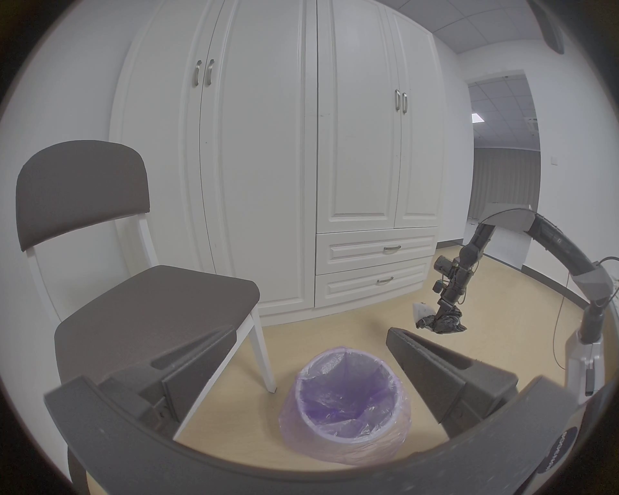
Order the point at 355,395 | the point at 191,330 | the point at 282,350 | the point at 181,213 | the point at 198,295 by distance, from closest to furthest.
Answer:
the point at 191,330
the point at 198,295
the point at 355,395
the point at 181,213
the point at 282,350

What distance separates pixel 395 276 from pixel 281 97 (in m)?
0.988

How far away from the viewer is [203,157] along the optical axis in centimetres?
44.6

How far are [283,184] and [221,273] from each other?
40.3 cm

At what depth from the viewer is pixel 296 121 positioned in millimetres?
486

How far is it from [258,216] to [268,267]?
0.205 m

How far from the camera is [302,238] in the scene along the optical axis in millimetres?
641

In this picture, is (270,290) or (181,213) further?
(270,290)

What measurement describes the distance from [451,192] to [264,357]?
92.20 inches

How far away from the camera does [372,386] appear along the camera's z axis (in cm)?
32.4

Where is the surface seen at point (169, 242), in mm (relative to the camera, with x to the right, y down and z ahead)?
(-509, -19, 500)

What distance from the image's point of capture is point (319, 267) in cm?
70.4

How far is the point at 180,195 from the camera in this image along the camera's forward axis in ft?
1.516

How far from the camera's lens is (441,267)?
0.457 meters

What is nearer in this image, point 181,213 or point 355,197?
point 181,213

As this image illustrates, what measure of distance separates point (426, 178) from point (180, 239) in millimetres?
1134

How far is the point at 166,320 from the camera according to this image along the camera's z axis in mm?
202

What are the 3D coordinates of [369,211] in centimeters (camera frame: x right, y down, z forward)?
(26.1, -15.7, 68.4)

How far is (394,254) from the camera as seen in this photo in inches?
31.58

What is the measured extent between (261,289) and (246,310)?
42.5cm

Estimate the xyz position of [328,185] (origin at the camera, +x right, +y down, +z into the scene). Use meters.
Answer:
(0.071, -0.233, 0.598)

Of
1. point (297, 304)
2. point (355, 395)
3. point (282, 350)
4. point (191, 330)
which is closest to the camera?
point (191, 330)
